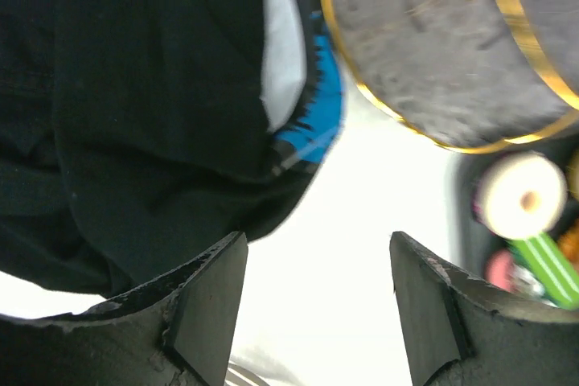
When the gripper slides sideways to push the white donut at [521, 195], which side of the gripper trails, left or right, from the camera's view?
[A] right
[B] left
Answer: B
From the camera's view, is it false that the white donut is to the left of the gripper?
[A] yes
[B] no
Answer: A
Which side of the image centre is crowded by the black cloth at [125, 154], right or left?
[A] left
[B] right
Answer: A
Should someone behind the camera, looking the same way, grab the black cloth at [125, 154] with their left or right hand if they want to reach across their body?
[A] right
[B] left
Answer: A
